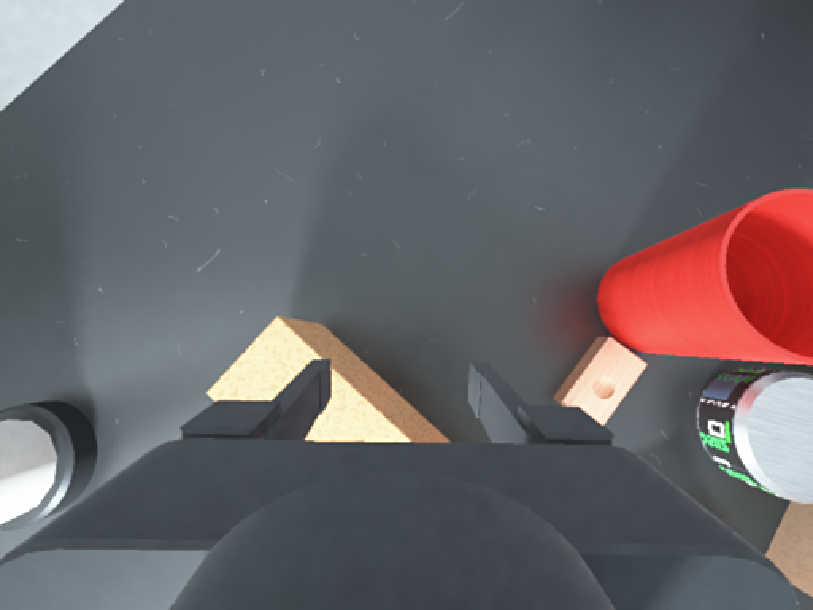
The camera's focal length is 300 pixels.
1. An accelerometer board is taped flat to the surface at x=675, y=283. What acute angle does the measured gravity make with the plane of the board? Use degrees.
2 degrees
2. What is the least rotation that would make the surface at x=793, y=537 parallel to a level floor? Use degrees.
90 degrees
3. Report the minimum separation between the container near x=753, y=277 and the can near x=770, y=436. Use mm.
32 millimetres
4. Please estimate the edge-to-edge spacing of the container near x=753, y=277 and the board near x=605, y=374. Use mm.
8 millimetres
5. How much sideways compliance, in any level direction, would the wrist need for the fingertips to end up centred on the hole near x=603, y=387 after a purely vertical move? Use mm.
148 millimetres
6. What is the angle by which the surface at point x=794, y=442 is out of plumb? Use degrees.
90 degrees
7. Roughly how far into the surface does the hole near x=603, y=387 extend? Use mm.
5 millimetres
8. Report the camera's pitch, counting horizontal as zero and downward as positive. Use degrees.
83 degrees
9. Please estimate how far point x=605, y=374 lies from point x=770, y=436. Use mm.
101 millimetres
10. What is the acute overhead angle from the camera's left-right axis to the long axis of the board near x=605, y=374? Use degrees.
51 degrees
